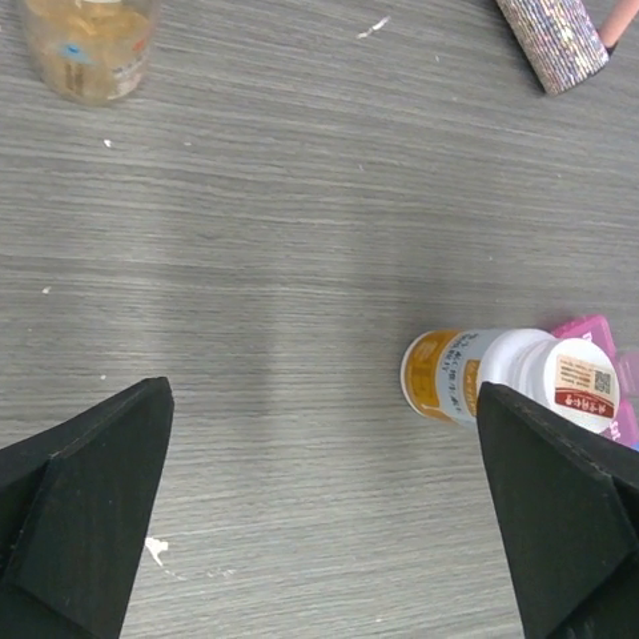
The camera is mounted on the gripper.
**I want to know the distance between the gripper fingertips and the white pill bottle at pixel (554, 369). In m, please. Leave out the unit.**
0.12

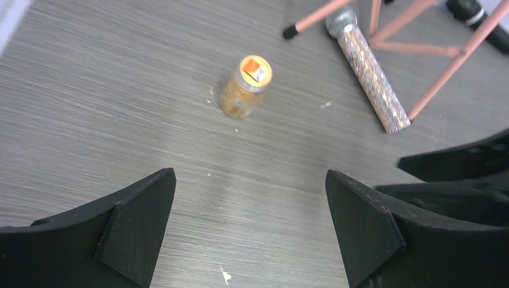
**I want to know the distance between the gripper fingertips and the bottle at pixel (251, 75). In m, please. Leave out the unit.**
0.16

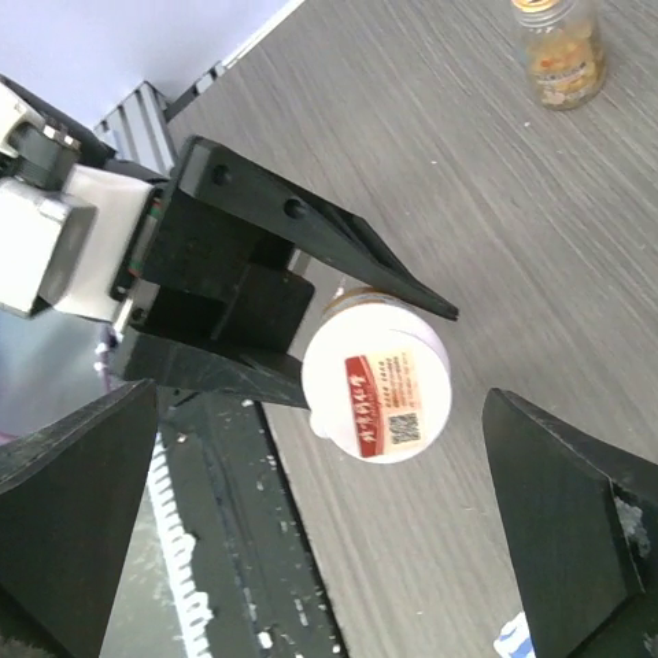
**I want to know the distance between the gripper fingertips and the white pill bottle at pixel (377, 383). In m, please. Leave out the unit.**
0.04

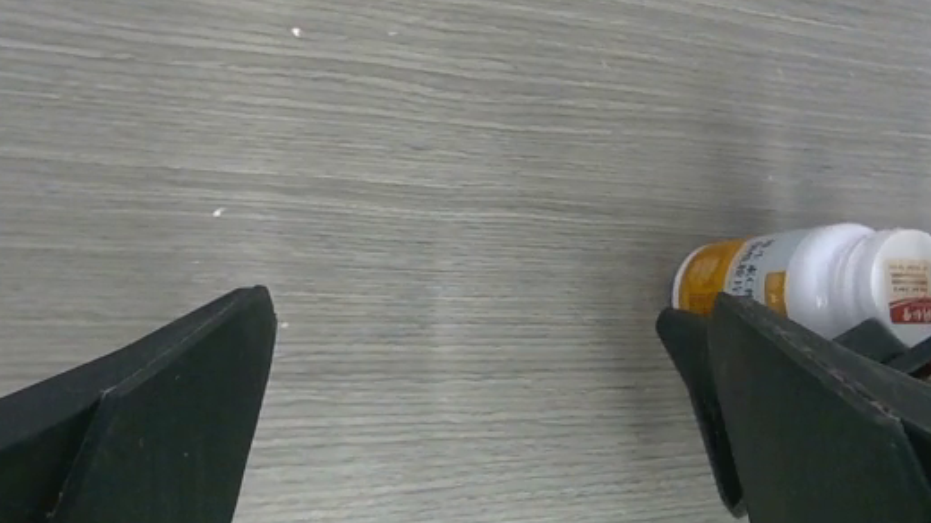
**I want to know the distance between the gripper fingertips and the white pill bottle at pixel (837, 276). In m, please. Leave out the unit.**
0.15

